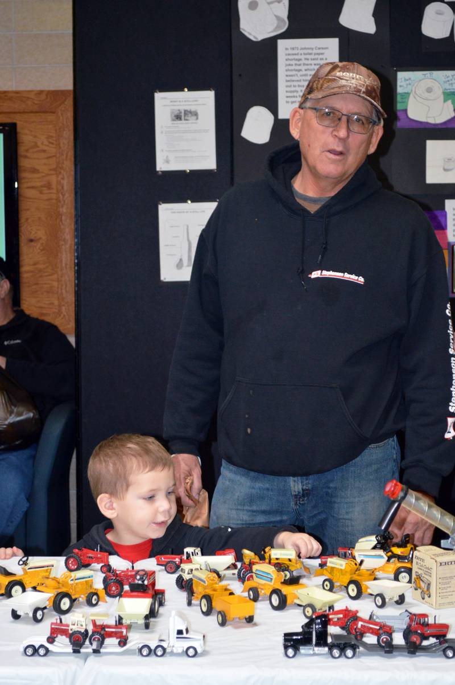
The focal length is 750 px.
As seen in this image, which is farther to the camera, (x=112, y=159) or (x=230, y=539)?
(x=112, y=159)

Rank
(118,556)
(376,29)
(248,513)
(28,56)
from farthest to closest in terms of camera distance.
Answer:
(28,56), (376,29), (248,513), (118,556)

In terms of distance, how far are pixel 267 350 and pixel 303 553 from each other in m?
0.53

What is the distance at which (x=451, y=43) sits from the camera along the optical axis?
8.87 feet

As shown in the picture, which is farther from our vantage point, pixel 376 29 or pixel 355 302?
pixel 376 29

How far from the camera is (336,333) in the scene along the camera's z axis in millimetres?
1790

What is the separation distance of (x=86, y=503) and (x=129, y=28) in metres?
1.77

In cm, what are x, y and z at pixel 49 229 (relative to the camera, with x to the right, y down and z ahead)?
(-95, -60, 401)

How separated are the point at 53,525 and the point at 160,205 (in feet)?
4.41

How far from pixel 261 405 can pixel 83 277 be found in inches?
49.4

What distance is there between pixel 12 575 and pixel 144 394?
1568mm

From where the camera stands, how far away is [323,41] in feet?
8.89

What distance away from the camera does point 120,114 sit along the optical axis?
280cm

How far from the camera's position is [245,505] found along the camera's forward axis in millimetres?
1860

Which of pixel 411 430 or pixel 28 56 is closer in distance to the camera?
pixel 411 430

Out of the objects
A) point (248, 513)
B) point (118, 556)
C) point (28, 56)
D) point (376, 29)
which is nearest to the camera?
point (118, 556)

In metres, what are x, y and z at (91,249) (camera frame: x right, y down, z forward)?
(-0.51, -0.35, 2.83)

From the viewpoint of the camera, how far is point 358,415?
1.78m

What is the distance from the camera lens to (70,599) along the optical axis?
3.88 ft

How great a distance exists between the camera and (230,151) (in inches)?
110

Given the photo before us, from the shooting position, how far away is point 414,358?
1.86m

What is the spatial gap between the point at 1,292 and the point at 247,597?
2.52 meters

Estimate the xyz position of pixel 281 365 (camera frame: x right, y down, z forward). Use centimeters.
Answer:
(13, 6, 181)
